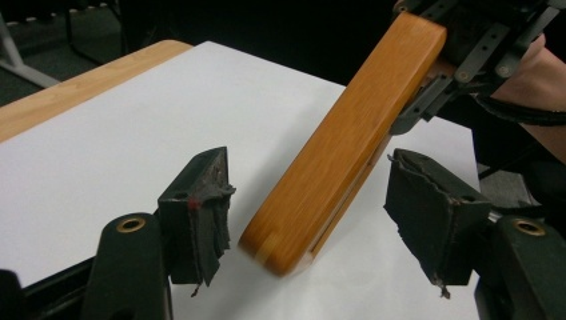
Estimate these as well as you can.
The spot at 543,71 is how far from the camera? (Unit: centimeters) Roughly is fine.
22 centimeters or so.
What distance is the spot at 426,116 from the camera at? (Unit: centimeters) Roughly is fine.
Roughly 17 centimeters.
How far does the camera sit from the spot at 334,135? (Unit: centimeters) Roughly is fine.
It's roughly 15 centimeters from the lens.
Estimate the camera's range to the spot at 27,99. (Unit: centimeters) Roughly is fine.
Approximately 38 centimeters.
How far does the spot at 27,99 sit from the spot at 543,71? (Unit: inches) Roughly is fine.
22 inches or so.
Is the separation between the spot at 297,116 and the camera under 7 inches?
no
